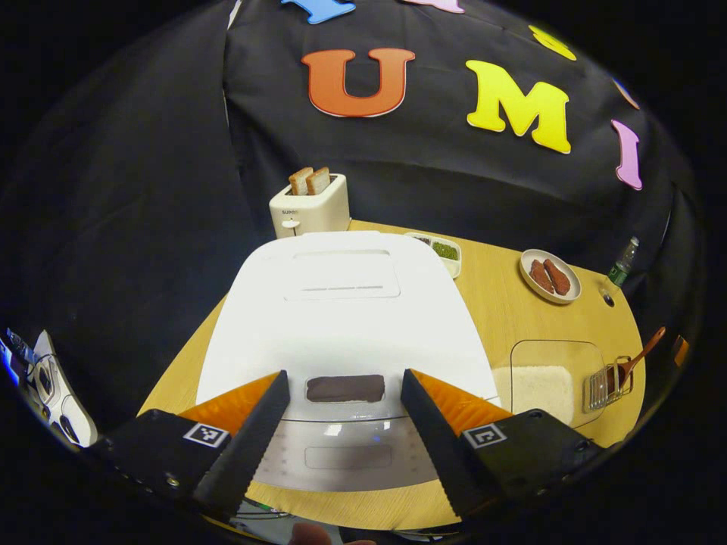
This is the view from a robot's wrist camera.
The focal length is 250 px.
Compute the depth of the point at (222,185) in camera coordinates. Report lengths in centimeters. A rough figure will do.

61

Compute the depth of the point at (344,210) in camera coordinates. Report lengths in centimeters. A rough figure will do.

56

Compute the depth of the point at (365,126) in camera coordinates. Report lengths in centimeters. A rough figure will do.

54

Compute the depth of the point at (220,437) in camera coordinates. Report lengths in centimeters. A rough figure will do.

6

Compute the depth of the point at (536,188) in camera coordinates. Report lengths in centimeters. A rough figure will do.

53

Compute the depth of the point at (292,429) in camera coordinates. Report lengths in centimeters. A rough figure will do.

12

